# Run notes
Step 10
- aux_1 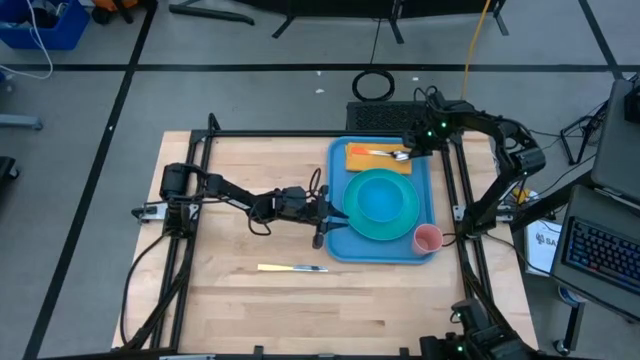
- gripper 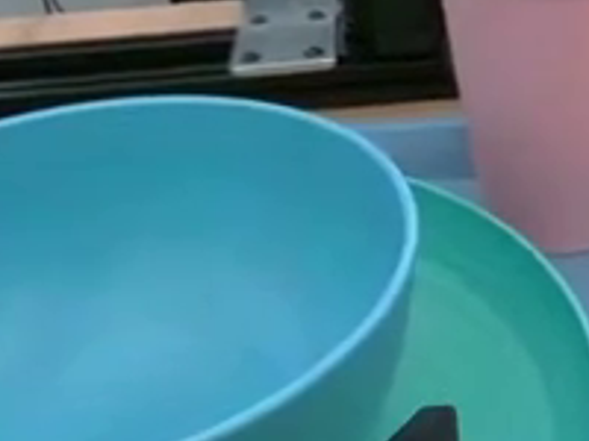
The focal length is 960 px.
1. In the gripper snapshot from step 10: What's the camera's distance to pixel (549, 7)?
0.278 meters
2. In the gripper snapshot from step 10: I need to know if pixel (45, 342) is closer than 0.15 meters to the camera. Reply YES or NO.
NO
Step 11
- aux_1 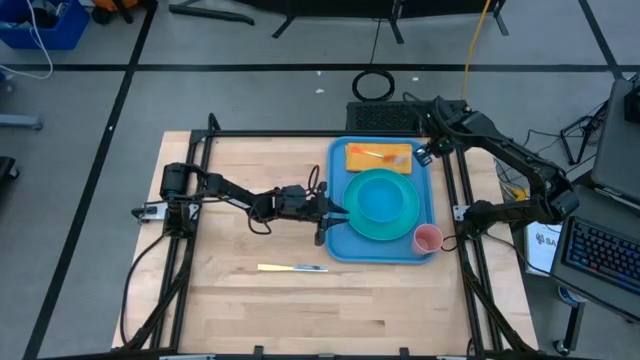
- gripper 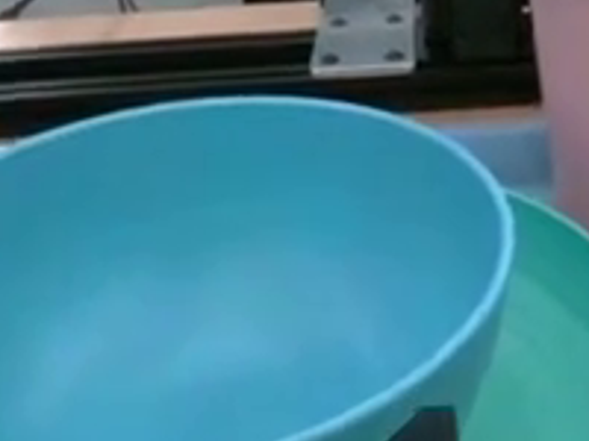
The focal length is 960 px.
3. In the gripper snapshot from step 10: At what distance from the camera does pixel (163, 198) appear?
0.276 meters
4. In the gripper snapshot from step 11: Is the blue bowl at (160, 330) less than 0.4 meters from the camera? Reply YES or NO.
YES
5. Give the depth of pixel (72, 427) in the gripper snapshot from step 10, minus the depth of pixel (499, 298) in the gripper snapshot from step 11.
0.085 meters
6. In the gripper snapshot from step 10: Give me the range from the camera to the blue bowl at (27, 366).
0.271 meters
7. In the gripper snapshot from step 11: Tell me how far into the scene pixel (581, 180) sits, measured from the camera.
0.319 meters
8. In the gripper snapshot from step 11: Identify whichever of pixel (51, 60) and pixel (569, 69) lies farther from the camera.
pixel (51, 60)
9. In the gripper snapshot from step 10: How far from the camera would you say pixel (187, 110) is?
0.269 meters
